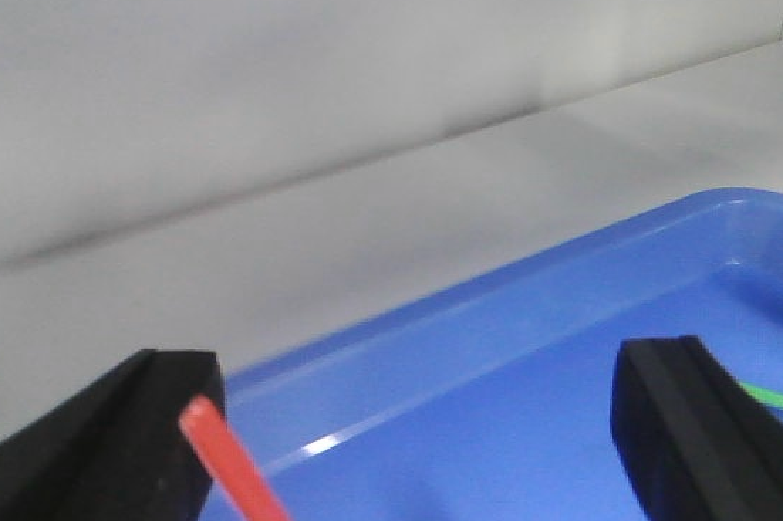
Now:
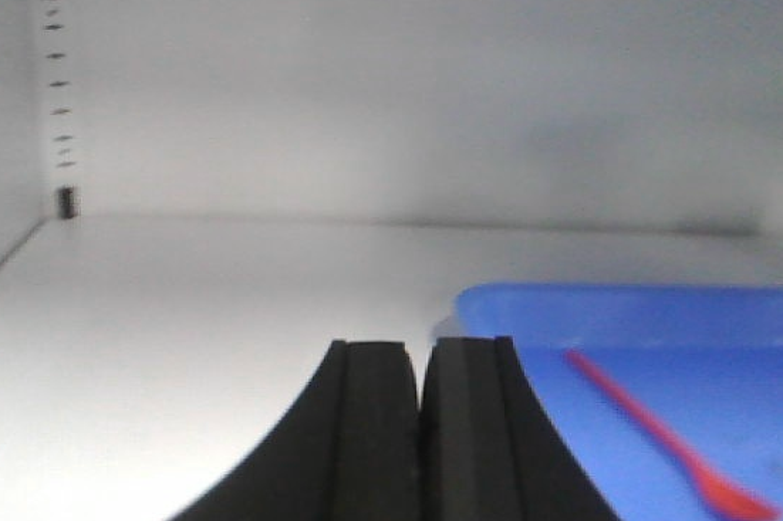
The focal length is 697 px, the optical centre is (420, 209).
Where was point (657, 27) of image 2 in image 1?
out of view
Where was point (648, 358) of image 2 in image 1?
[391, 437]
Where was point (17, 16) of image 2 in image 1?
out of view
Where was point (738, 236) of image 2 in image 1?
[516, 117]
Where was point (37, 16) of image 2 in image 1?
out of view
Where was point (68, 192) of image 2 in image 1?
out of view
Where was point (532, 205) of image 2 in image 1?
[242, 168]
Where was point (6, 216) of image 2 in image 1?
out of view
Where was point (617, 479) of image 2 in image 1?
out of view
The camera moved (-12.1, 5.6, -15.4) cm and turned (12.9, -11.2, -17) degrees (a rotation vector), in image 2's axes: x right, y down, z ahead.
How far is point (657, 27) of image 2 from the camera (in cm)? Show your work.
Same point in image 1: out of view, so can't triangulate
Depth: about 55.7 cm
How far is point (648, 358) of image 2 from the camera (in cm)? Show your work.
Same point in image 1: (391, 437)
Lens distortion: small
Without the rotation = (391, 437) rotated by (-12.9, 11.2, 17) degrees = (433, 626)
Parallax in y = 626 - 358 = 268 px
Pixels from centre = 626 - 209 = 417 px
Depth = (focal length * move down - pixels from centre * move ahead) / parallax = (697 * 5.6 - 417 * (-15.4)) / 268 = (3903.2 - (-6421.8)) / 268 = 10325 / 268 = 38.5 cm
